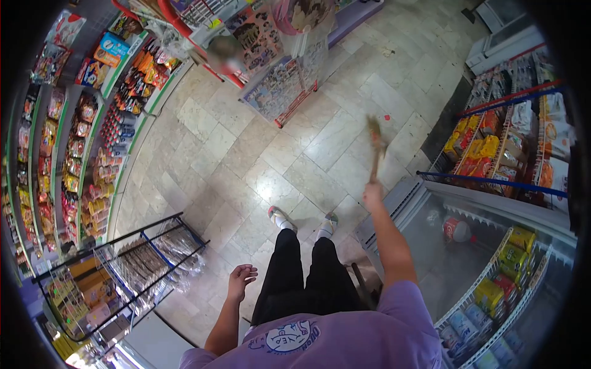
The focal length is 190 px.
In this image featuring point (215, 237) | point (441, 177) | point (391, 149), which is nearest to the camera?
point (441, 177)

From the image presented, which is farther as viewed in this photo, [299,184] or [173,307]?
[173,307]

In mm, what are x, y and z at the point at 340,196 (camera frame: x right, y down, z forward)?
(304, 56, 1222)

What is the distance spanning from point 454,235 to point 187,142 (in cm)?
184.2

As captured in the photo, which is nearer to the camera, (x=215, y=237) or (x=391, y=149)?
(x=391, y=149)

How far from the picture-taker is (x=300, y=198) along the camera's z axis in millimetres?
1230

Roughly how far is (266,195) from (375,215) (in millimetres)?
861

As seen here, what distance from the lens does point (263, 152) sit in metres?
1.23

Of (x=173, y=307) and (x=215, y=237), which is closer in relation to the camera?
(x=215, y=237)

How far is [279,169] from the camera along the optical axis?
1230mm

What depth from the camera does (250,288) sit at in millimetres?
1389

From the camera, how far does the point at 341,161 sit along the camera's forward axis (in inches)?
46.84

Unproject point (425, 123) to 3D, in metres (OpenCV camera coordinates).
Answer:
(0.961, -0.470, 1.078)

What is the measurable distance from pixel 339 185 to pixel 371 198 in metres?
0.66

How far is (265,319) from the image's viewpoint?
42.2cm

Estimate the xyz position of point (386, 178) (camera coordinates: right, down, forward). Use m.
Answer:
(0.611, -0.067, 1.148)

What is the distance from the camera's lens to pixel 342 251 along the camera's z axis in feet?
4.21

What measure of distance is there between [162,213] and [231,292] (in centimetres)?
134.4

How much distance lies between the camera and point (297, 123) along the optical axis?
1181 millimetres

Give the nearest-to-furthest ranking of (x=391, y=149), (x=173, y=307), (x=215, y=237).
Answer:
(x=391, y=149) → (x=215, y=237) → (x=173, y=307)

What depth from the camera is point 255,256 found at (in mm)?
1329

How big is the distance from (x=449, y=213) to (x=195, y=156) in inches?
66.91

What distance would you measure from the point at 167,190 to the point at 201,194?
0.37 meters
